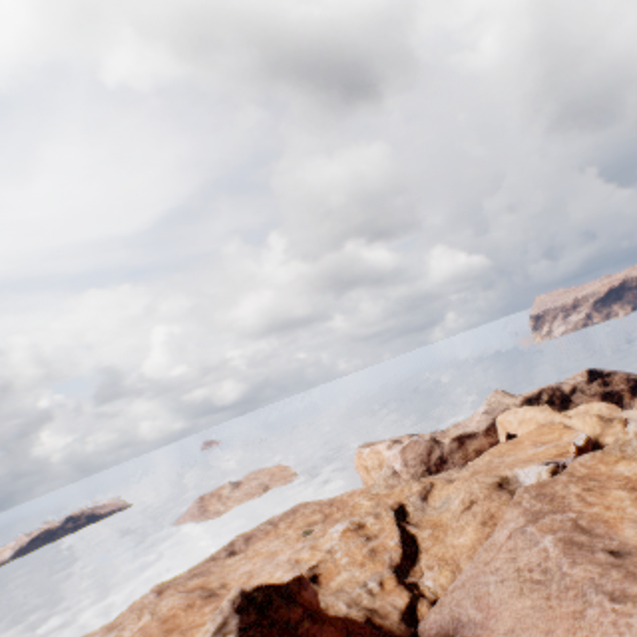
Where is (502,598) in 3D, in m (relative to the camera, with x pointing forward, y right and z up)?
(33.00, 10.38, -16.05)

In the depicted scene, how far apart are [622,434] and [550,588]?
2009 centimetres

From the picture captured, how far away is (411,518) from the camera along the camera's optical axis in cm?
5470

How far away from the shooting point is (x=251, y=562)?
57037mm

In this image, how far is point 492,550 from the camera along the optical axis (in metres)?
37.9

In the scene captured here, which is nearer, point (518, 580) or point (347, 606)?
point (518, 580)

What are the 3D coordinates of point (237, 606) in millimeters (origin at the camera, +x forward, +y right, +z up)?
(25576, -3238, -12014)

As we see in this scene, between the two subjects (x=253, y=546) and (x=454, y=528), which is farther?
(x=253, y=546)

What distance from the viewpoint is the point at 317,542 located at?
186 ft

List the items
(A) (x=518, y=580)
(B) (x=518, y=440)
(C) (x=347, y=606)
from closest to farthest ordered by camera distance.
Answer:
(A) (x=518, y=580)
(C) (x=347, y=606)
(B) (x=518, y=440)

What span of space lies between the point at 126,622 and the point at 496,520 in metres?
30.1

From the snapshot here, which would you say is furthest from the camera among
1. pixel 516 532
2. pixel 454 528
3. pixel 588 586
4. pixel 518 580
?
pixel 454 528

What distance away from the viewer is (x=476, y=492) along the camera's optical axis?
1885 inches

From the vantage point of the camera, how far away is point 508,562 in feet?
115

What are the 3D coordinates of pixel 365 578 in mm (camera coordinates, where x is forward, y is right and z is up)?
(44006, 3411, -19158)

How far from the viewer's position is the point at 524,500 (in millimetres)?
40850

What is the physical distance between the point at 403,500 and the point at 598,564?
29.7m

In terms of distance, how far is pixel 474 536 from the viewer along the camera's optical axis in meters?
43.4

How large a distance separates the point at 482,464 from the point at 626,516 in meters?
31.9

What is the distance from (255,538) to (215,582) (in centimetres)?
2106

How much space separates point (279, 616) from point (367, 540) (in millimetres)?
24291

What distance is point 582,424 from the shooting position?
70128 millimetres

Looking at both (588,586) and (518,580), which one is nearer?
(588,586)
